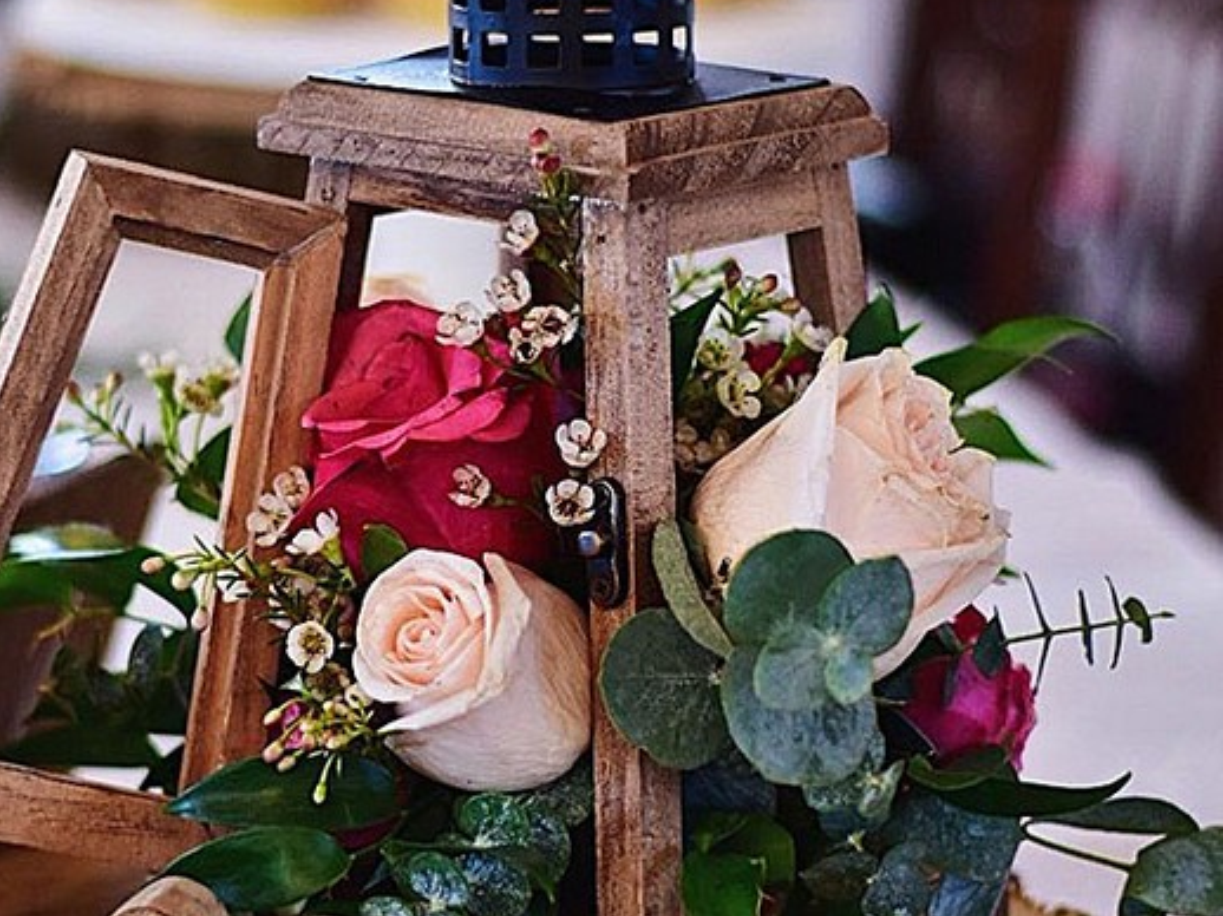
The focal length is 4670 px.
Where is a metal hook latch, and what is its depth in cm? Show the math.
Position in the image: (605, 544)
Endpoints: (605, 478), (605, 607)
Span in the image = 607 - 478 = 129 px
Physical span ≈ 2.7 cm
Depth = focal length * physical span / span in the image = 4670 * 2.7 / 129 = 97.7 cm
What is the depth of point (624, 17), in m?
1.01
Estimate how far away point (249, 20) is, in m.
2.15
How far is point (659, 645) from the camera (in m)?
0.96
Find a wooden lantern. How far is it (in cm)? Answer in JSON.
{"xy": [312, 265], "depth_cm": 102.1}
